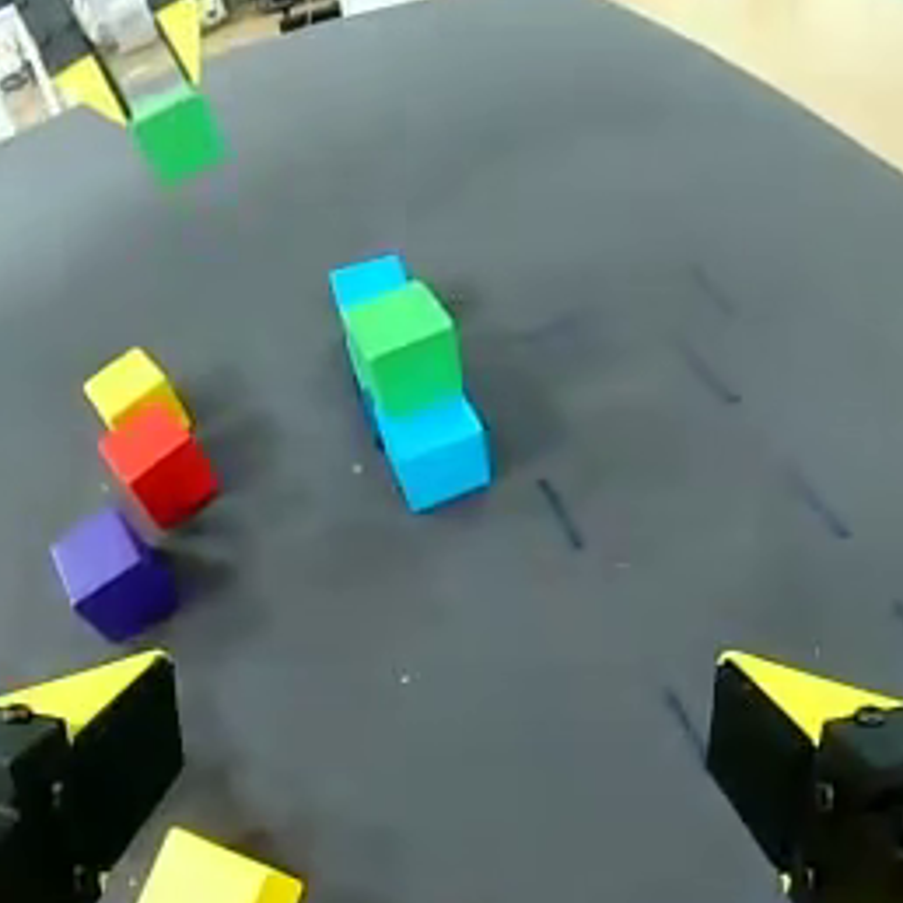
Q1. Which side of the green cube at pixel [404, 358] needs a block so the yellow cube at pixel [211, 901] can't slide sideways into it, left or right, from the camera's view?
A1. Left.

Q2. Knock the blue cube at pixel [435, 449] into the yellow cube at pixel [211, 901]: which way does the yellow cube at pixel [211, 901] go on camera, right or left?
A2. Left.

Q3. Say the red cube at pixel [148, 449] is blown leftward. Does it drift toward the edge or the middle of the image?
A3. The edge.

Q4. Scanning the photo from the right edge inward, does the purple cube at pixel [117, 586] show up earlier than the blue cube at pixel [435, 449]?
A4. No.

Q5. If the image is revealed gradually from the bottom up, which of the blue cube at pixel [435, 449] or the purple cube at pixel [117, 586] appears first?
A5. The purple cube.

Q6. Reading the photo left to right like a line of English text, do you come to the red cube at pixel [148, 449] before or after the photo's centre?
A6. Before.

